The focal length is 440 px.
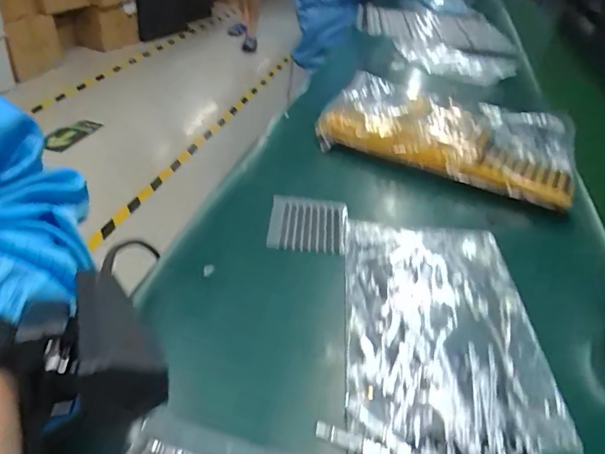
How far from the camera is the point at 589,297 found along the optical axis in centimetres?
34.7

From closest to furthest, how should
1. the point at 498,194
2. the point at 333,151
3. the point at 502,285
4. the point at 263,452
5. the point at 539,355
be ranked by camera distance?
the point at 263,452 < the point at 539,355 < the point at 502,285 < the point at 498,194 < the point at 333,151

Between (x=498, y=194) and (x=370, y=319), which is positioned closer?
(x=370, y=319)

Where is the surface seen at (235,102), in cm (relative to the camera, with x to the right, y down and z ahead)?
(-39.6, -73.7, 262.9)

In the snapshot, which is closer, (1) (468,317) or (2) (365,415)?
(2) (365,415)

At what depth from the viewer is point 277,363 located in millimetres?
280

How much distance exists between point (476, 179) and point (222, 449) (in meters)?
0.34

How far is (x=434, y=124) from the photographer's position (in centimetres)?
47.0

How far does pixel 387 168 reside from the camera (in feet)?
1.54

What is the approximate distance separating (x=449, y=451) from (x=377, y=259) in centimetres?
15.1

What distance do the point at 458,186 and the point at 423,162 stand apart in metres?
0.04

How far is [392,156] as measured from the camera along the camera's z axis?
0.47 m

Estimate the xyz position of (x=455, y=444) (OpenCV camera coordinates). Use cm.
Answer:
(8.4, 11.9, 24.0)

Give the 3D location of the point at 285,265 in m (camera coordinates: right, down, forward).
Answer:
(-0.013, 0.030, 0.346)

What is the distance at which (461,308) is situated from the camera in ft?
1.04

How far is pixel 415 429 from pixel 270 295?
0.13 metres

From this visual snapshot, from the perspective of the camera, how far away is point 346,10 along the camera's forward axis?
1.42 metres

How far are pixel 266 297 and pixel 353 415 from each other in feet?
0.35

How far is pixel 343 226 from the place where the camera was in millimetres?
390

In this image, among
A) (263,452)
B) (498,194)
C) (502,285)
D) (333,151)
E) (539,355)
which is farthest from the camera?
(333,151)

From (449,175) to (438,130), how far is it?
0.05 meters

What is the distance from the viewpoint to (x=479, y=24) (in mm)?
1074

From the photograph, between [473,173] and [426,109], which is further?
[426,109]
